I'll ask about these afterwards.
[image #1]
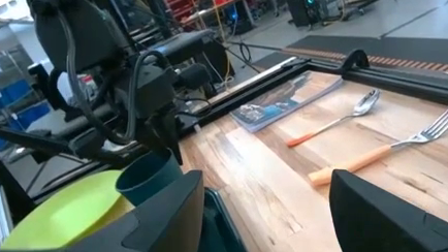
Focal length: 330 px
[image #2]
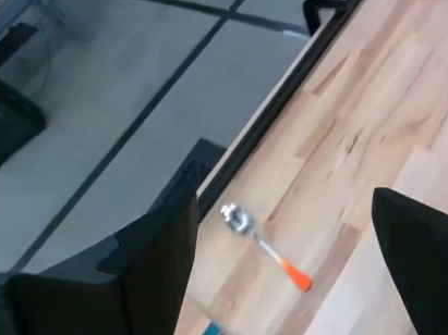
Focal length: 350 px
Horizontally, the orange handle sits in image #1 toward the right.
